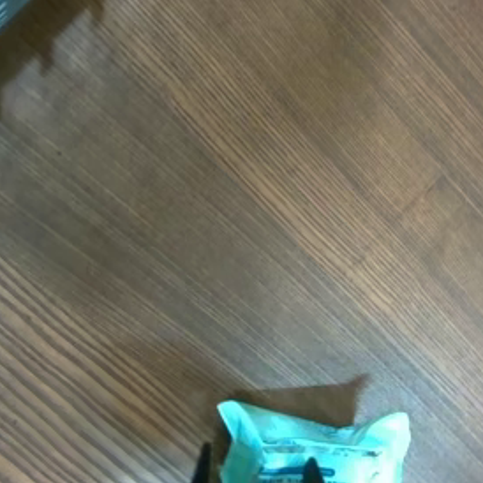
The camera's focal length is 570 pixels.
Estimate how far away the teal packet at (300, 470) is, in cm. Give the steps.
Real size ≈ 11.2 cm
Edge pixels: (224, 465), (400, 477)
Apparent size = √((400 − 224)² + (477 − 465)²) = 176 px
Distance from the camera = focal length × real size / apparent size = 570 × 11.2 / 176 = 36.3 cm
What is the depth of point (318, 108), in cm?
34.4
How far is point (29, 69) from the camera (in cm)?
29.7
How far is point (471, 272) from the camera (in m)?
0.396
